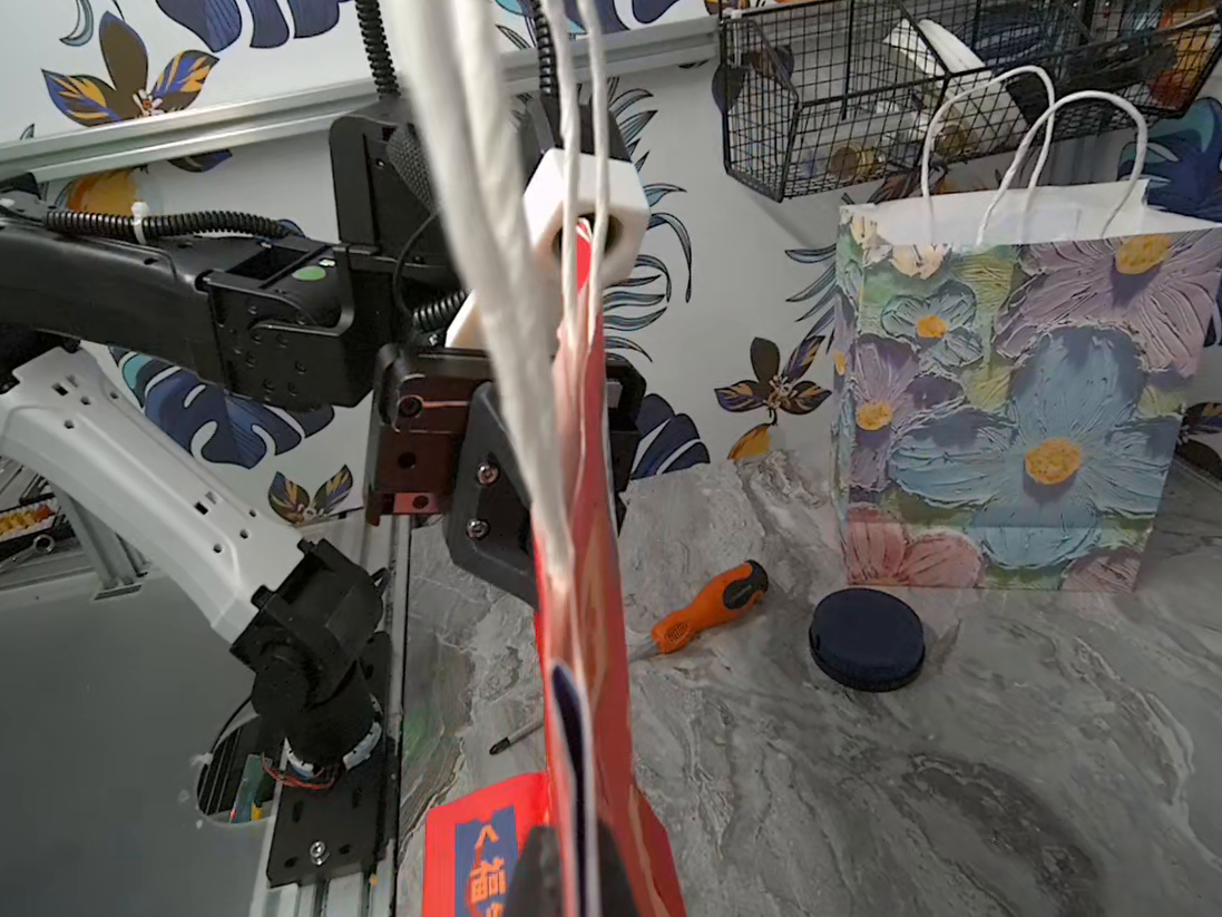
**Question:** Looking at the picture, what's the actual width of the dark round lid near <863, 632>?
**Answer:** 8.2 centimeters

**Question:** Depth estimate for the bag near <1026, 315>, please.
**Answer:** 50.0 centimeters

